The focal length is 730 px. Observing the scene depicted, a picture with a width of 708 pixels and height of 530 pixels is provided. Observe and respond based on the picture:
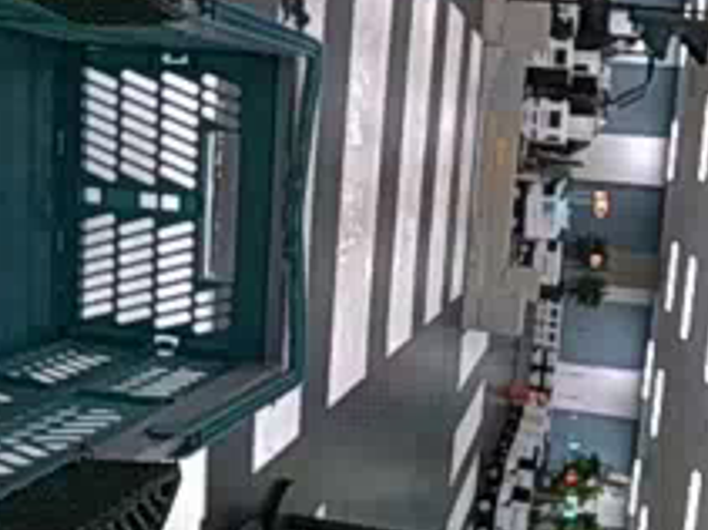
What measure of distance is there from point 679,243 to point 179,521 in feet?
40.36

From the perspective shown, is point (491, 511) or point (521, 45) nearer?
point (521, 45)

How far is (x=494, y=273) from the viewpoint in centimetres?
722.0

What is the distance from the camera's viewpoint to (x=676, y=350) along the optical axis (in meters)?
10.85

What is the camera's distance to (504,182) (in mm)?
7457

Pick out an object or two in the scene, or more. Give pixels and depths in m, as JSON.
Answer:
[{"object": "crate", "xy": [290, 213], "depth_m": 0.418}]

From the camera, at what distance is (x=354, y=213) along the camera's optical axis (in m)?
3.39

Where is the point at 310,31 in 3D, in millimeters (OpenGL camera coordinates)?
(-151, 857, -2690)

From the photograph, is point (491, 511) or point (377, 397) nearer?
point (377, 397)

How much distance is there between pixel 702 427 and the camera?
815.6cm

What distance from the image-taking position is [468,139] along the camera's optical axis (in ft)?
19.67

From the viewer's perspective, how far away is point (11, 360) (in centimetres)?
43.4

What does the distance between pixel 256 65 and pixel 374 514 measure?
430.1cm

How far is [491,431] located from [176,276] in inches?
405.85

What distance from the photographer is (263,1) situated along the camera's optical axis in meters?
2.33

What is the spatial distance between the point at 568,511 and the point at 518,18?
7116mm

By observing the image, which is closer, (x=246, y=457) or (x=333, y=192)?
(x=246, y=457)

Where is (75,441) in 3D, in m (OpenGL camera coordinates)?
(-0.115, -0.074, -0.326)
